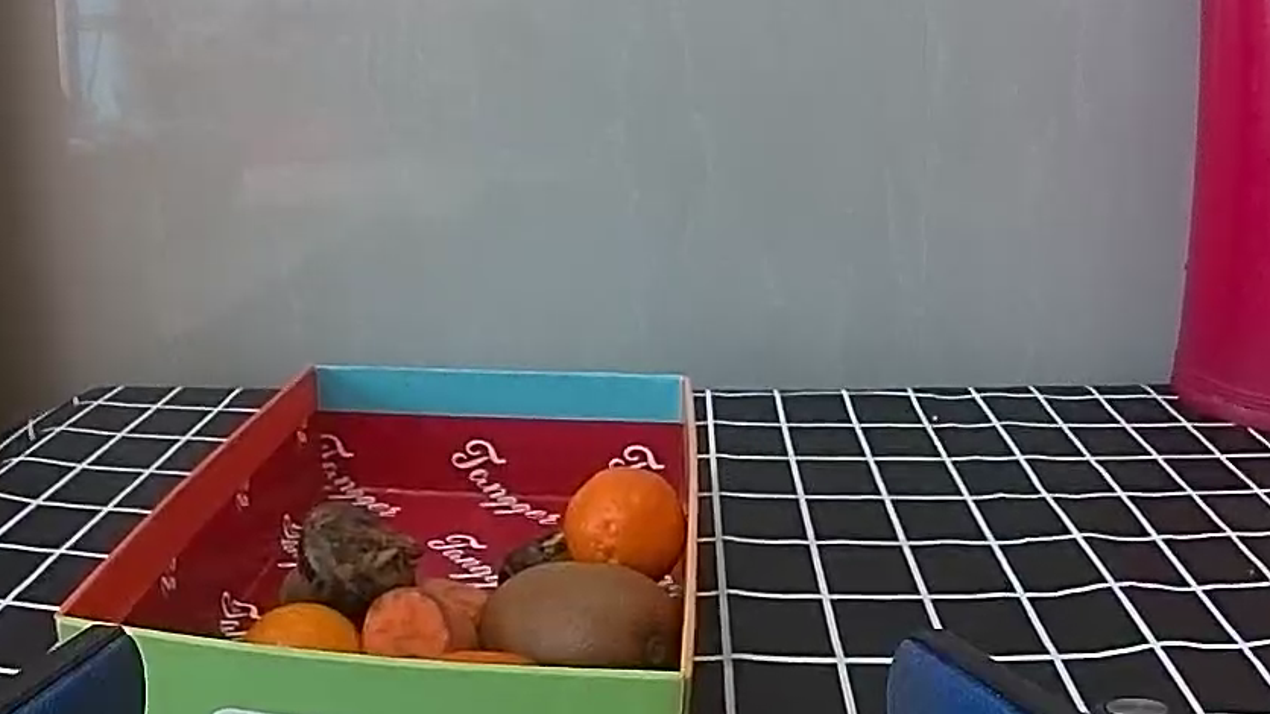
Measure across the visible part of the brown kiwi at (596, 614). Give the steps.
Actual size ~ 5.9 cm
Edges: (485, 610), (678, 618)
Size in the image = sqrt((678 - 485)**2 + (618 - 610)**2) = 193 px
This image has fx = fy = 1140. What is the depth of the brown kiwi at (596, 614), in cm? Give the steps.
Distance = focal length * actual size / size in the image = 1140 * 5.9 / 193 = 34.8 cm
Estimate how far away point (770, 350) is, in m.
0.692
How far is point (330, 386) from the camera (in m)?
0.513
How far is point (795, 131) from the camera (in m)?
0.656
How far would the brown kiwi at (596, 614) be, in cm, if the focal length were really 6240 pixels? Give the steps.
Distance = focal length * actual size / size in the image = 6240 * 5.9 / 193 = 190.8 cm
